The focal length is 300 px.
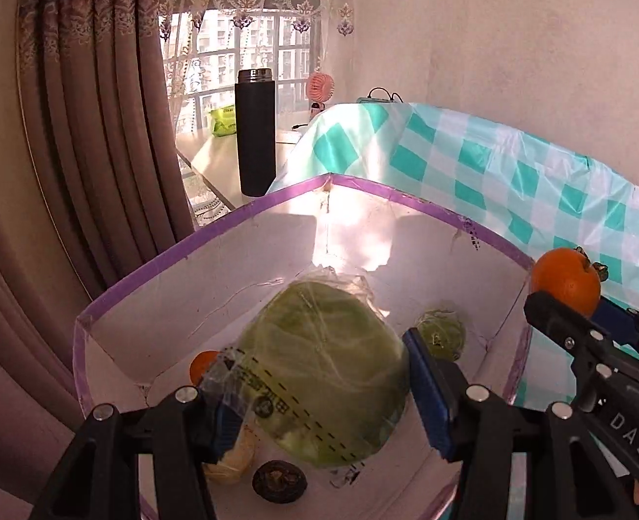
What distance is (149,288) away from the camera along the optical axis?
0.23 metres

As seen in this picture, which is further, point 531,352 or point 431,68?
point 431,68

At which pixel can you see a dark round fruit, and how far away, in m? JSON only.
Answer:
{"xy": [279, 481], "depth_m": 0.173}

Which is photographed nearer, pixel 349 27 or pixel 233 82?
pixel 349 27

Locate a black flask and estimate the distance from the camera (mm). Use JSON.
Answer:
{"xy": [255, 134], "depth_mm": 449}

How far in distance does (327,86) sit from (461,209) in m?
0.59

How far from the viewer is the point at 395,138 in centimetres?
44.8

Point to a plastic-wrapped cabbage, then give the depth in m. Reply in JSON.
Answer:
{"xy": [330, 370], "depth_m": 0.083}

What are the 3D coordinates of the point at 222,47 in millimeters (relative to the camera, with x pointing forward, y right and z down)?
(931, -391, -828)

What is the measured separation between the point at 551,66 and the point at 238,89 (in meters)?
0.94

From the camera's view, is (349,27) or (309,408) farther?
(349,27)

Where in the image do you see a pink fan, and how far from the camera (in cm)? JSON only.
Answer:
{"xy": [321, 87], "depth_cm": 76.6}

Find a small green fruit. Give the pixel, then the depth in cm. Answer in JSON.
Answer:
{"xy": [440, 333], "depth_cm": 26.6}

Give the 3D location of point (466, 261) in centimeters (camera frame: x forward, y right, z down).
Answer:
(28.0, 14.8, 0.1)

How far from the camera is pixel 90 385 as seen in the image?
0.15 metres

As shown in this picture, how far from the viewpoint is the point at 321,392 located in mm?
79

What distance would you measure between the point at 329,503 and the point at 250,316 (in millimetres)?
211

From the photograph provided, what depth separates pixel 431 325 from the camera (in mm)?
274

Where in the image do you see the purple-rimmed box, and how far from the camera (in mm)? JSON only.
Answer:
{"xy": [158, 267], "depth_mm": 228}

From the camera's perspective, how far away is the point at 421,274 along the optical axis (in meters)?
0.33

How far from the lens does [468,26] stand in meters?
0.75

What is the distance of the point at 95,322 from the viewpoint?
0.19m

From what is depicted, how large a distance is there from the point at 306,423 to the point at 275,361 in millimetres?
20
